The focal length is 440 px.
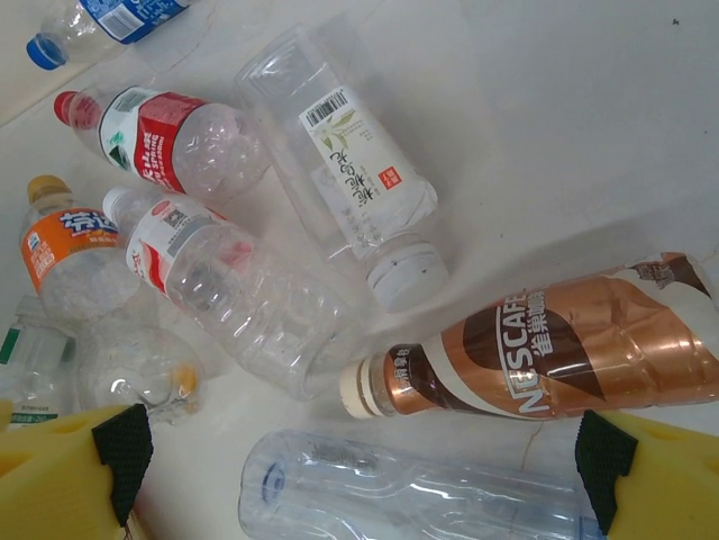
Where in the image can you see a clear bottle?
(416, 500)

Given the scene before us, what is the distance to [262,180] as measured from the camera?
13.02 inches

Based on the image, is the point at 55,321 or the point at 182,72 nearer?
the point at 55,321

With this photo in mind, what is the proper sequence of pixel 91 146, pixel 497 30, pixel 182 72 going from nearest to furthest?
pixel 497 30, pixel 91 146, pixel 182 72

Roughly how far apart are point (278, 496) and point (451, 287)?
0.163 metres

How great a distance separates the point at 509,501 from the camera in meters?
0.214

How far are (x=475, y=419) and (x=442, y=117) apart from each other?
18.2cm

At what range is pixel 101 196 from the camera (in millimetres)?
410

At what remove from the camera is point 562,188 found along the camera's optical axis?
9.41 inches

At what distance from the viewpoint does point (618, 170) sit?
23.0 centimetres

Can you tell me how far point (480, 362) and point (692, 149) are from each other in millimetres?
155

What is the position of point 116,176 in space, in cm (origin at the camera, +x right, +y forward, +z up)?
(-22.5, 40.8, 8.7)

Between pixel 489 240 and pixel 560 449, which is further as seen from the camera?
pixel 489 240

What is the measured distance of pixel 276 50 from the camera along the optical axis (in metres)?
0.333

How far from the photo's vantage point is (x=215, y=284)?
9.93 inches

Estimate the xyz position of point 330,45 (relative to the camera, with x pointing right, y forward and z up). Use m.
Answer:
(-0.020, 0.335, 0.171)

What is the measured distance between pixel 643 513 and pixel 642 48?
255 mm

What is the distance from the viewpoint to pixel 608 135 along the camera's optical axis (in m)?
0.236
